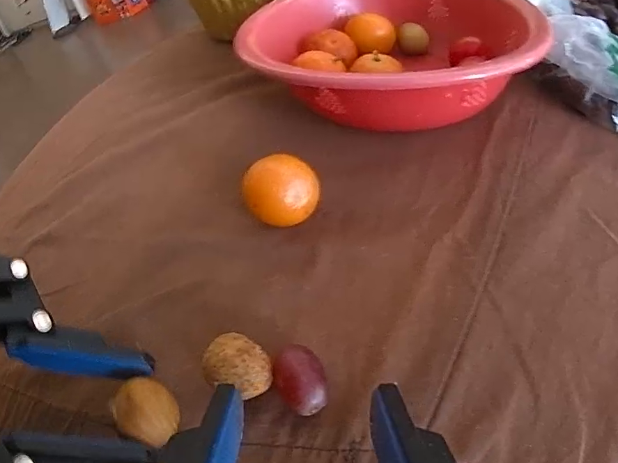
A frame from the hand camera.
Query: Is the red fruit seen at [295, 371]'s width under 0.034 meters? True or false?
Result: true
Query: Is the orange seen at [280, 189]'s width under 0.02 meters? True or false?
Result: false
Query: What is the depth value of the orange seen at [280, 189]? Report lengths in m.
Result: 0.187
